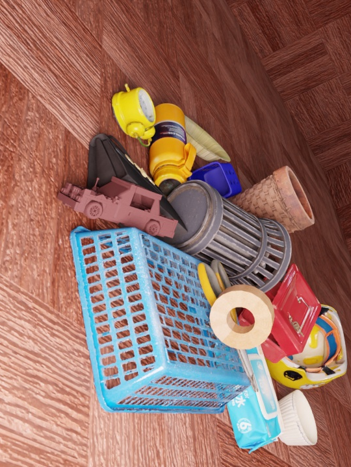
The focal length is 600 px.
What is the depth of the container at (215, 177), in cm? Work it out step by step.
Opposite edges: (195, 169), (240, 192)
Real size across the view ≈ 11.8 cm
Size in the image = sqrt((240 - 195)^2 + (192 - 169)^2) = 51 px
Depth = focal length * real size / size in the image = 600 * 11.8 / 51 = 138.8 cm
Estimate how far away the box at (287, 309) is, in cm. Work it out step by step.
Opposite edges: (239, 324), (299, 270)
Real size across the view ≈ 16.2 cm
Size in the image = sqrt((299 - 239)^2 + (324 - 270)^2) = 81 px
Depth = focal length * real size / size in the image = 600 * 16.2 / 81 = 120.0 cm
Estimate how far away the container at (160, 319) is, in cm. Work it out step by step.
Opposite edges: (136, 229), (136, 412)
Real size across the view ≈ 27.9 cm
Size in the image = 412 - 229 = 183 px
Depth = focal length * real size / size in the image = 600 * 27.9 / 183 = 91.5 cm
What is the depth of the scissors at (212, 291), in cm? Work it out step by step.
Opposite edges: (208, 264), (254, 390)
Real size across the view ≈ 21.6 cm
Size in the image = sqrt((254 - 208)^2 + (390 - 264)^2) = 134 px
Depth = focal length * real size / size in the image = 600 * 21.6 / 134 = 96.7 cm
